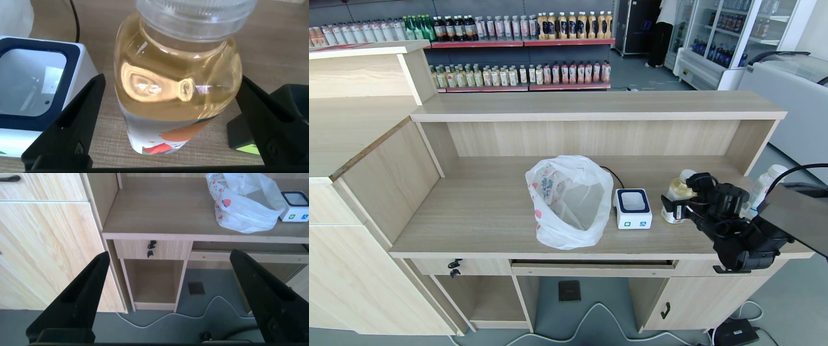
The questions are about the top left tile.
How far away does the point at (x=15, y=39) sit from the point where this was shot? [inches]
Roughly 6.5 in from the viewpoint.
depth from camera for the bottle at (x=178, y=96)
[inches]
Depth: 2.4 in.
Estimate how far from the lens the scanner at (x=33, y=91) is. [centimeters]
Maybe 14.7 cm.
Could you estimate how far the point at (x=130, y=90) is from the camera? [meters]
0.063 m from the camera.
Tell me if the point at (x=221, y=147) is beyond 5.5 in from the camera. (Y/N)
Y
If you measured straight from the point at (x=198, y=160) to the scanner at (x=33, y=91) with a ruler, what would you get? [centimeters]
It's about 18.5 cm.
